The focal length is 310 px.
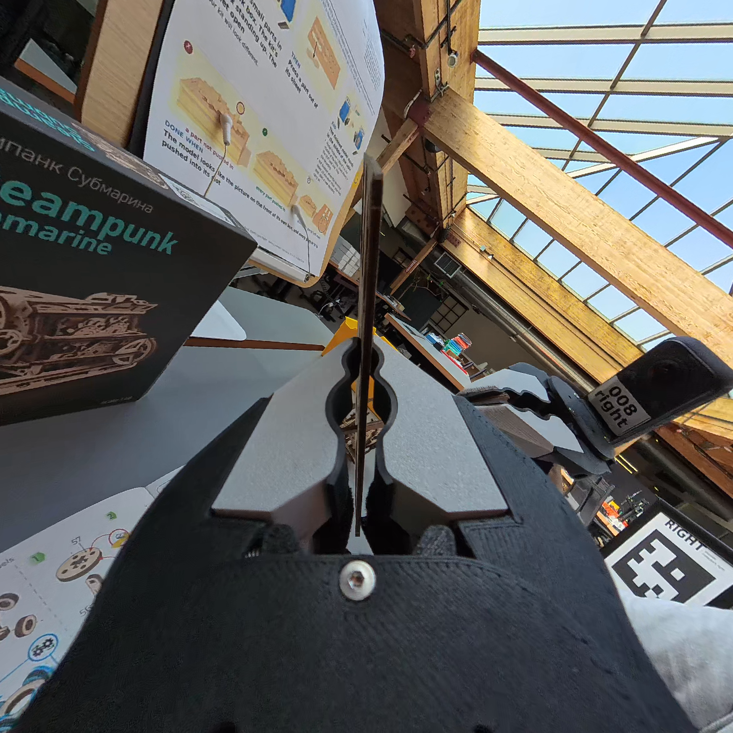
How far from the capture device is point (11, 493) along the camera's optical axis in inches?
6.43

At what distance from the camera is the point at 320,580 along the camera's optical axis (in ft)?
0.17

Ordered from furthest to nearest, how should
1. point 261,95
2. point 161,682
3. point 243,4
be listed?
point 261,95 > point 243,4 > point 161,682

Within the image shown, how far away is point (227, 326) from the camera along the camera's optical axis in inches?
18.32

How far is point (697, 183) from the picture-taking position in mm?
4513

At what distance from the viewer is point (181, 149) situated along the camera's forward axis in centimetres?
23.9

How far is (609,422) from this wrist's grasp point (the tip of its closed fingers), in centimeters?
22.7

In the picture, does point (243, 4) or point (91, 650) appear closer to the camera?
point (91, 650)

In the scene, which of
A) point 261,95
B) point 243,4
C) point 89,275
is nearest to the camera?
point 89,275

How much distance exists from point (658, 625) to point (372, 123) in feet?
2.31

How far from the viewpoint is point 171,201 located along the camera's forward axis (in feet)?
0.50

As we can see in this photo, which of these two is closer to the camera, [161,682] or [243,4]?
[161,682]

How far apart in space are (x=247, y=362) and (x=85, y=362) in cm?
25.1

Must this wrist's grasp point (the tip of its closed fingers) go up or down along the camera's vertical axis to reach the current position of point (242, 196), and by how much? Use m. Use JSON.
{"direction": "up", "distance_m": 0.155}

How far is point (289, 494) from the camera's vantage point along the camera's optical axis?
0.220 ft

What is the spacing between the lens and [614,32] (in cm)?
376.6

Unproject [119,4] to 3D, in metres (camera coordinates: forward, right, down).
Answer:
(0.184, -0.148, -0.217)

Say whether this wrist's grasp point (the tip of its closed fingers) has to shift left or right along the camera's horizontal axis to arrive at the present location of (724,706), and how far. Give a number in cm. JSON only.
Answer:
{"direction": "right", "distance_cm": 31.3}

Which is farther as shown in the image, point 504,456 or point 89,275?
point 89,275

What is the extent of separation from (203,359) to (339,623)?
380mm

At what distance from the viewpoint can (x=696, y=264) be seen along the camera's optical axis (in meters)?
4.96

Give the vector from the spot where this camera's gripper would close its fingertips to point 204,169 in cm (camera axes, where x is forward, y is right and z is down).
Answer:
(10.9, -13.7, -15.3)

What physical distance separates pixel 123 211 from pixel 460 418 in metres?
0.17

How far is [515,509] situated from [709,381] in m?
0.23

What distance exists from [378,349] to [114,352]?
187 mm

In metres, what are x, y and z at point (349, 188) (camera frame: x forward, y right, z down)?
(0.469, -0.026, -0.271)

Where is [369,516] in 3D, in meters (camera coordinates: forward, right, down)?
(0.336, 0.003, 0.164)
